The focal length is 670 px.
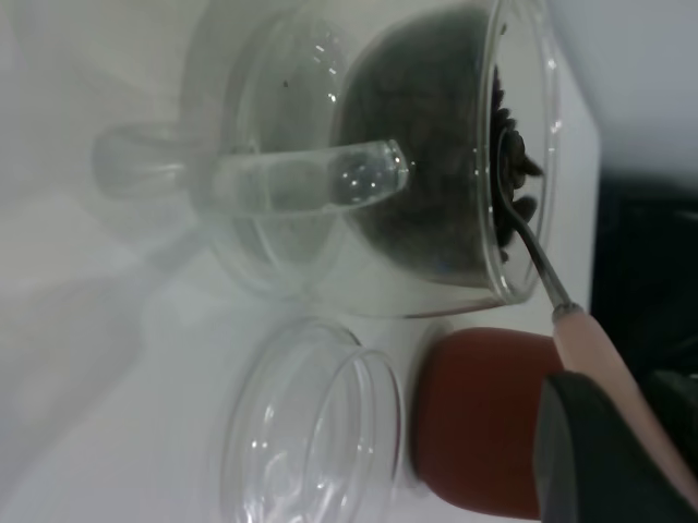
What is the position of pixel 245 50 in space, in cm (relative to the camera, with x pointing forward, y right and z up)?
(20.5, -3.4, 6.7)

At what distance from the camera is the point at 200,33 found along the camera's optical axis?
18.7 cm

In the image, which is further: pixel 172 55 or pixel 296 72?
pixel 296 72

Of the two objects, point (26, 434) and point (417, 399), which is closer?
point (26, 434)

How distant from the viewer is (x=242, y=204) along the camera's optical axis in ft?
0.633

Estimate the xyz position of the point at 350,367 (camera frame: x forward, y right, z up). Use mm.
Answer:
(271, -2, -40)

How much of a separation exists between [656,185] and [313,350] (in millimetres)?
820

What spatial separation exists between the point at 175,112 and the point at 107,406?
0.256 feet

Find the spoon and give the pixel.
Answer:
(584, 342)

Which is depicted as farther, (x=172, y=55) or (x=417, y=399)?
(x=417, y=399)

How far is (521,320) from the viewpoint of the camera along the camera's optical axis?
21.08 inches

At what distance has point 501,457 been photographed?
0.301 m

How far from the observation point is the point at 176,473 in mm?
187

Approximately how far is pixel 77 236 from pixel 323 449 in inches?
5.42

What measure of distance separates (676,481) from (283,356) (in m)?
0.141

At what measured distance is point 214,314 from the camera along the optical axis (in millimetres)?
197

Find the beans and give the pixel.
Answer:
[437, 151]

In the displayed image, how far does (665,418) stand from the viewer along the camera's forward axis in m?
0.115

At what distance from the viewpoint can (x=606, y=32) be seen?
2.050ft
